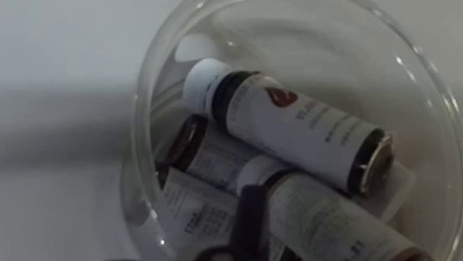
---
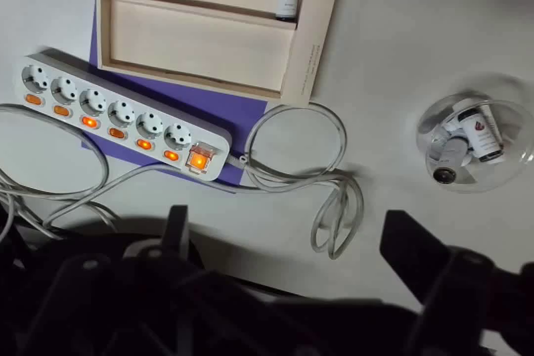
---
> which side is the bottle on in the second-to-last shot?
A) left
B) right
B
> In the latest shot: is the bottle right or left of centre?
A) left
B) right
B
